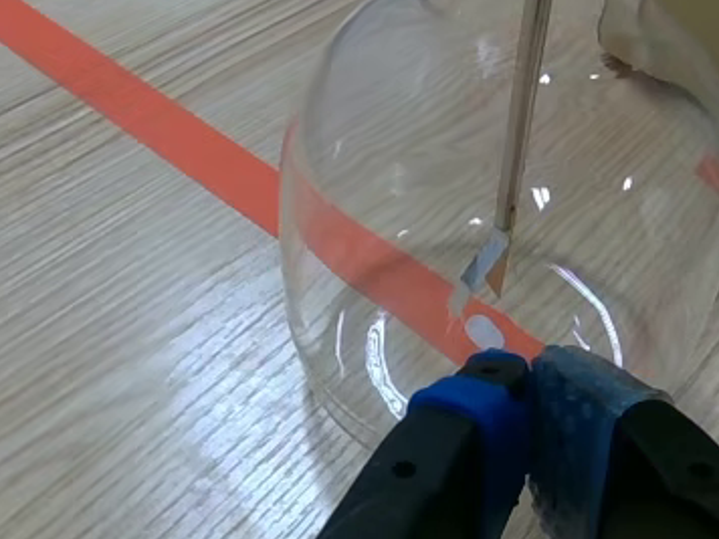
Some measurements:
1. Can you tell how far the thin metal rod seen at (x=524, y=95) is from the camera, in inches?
Roughly 4.8 in from the viewpoint.
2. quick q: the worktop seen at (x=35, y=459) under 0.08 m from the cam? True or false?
False
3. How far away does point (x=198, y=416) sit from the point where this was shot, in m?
The camera is 0.194 m from point (x=198, y=416).
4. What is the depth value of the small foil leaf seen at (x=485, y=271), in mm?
139 mm from the camera.
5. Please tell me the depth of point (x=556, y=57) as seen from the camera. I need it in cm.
12.1 cm or so.
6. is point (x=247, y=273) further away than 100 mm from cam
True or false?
True
